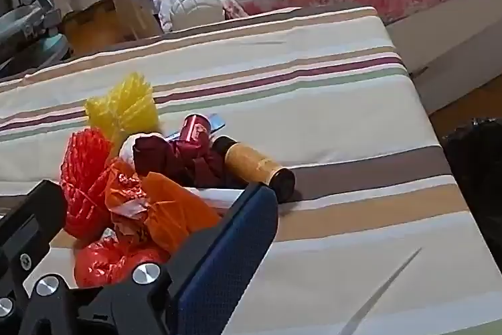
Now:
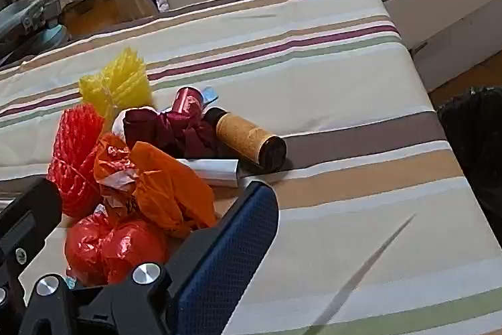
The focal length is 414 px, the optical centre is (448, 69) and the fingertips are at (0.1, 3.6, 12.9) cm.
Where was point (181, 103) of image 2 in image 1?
[189, 131]
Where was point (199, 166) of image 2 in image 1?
[209, 195]
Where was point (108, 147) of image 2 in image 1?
[118, 175]
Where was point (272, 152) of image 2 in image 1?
[282, 184]
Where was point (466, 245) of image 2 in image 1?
[471, 278]
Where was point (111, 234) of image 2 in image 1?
[122, 260]
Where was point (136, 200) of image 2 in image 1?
[148, 228]
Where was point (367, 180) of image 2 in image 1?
[374, 213]
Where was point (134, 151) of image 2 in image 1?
[146, 180]
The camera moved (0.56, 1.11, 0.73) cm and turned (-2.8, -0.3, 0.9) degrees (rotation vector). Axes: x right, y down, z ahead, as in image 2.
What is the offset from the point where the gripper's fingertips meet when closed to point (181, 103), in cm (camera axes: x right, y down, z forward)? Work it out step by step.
Match in image 1: (189, 131)
Lens distortion: too large to triangulate
Depth by eye ≈ 25.8 cm
Right of the camera ≈ -19.7 cm
Down from the camera ≈ 2.5 cm
From the fingertips = (right, down, depth) - fingertips = (-19.7, 2.5, 25.8) - (0.1, 3.6, 12.9) = (-19.8, -1.1, 12.9) cm
Between the fingers? no
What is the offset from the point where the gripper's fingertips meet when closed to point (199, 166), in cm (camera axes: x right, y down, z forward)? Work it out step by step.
Match in image 1: (209, 195)
Lens distortion: significant, but it mostly cancels in the depth
With the camera's turn undone = (209, 195) rotated by (2.8, 0.3, -0.9) degrees = (217, 177)
Shift in x = 217 - 199 = 18 px
Pixels from centre = 217 - 448 = -231 px
Depth = (focal length · move right - pixels from centre · move ahead) / shift = (414 · 0.56 - (-231) · 0.73) / 18 = (231.84 - (-168.63)) / 18 = 400.47 / 18 = 22.2 cm
Right of the camera ≈ -15.7 cm
Down from the camera ≈ 6.1 cm
From the fingertips = (right, down, depth) - fingertips = (-15.7, 6.1, 22.2) - (0.1, 3.6, 12.9) = (-15.8, 2.5, 9.3) cm
Between the fingers? no
